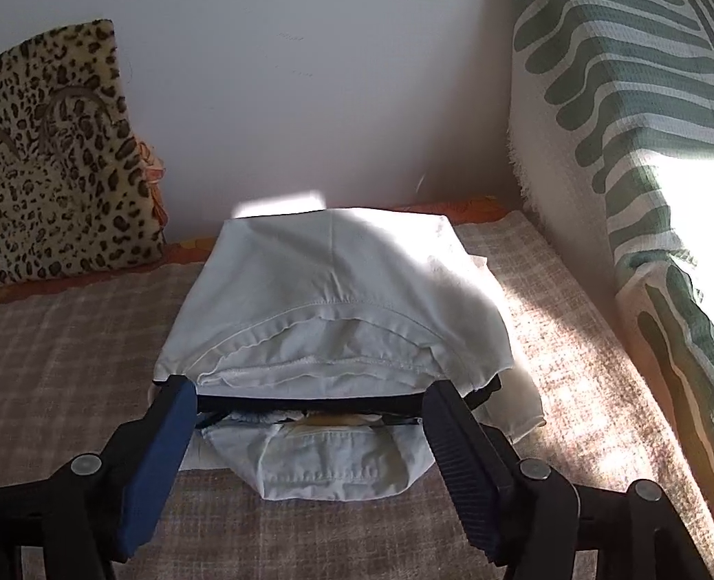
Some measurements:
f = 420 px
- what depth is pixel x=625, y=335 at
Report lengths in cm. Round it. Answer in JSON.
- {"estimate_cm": 43}
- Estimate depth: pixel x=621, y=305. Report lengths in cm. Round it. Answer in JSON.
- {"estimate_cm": 43}
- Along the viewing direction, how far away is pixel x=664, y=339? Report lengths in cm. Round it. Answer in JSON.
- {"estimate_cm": 37}
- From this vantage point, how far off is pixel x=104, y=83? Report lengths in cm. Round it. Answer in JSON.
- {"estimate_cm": 42}
